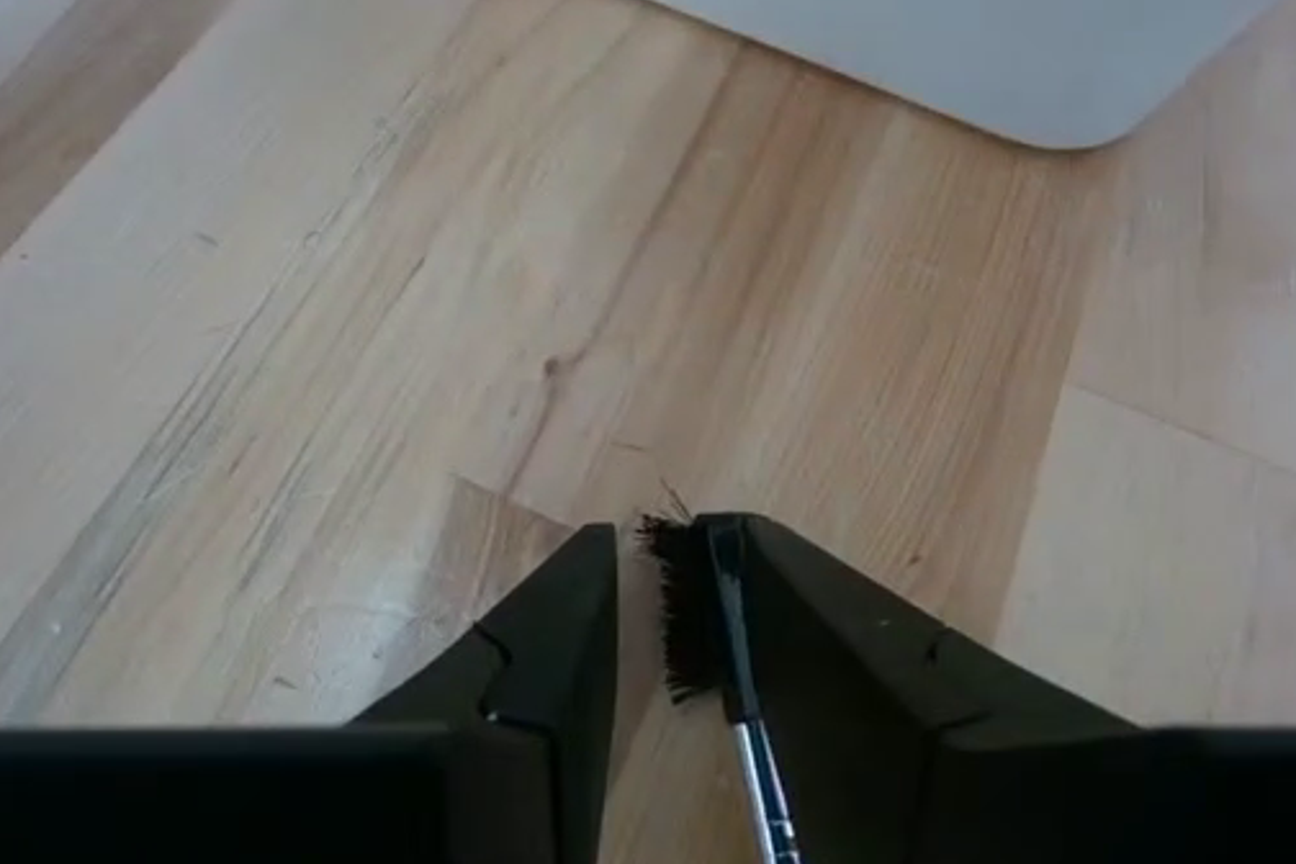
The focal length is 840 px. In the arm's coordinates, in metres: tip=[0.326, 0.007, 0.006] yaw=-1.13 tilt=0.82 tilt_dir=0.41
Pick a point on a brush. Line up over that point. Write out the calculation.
Brush: pixel (698, 549)
Spot straight below the gripper: (680, 596)
Offset right in the picture ~ 0.003 m
Offset up in the picture ~ 0.007 m
Picture right, in the arm's axes = (cos(yaw), sin(yaw)) = (cos(-1.13), sin(-1.13)) = (0.427, -0.904)
Picture up, in the arm's axes = (-sin(yaw), cos(yaw)) = (0.904, 0.427)
Move = offset right * picture right + offset up * picture up = 0.003 * (0.427, -0.904) + 0.007 * (0.904, 0.427) = (0.008, 0.000) m
Target = tip + move = (0.326, 0.007) + (0.008, 0.000) = (0.334, 0.007) m
Length of the move = sqrt(0.008**2 + 0.000**2) = 0.008 m
Already lined up (within 0.02 m)? 0.008 < 0.02, so yes
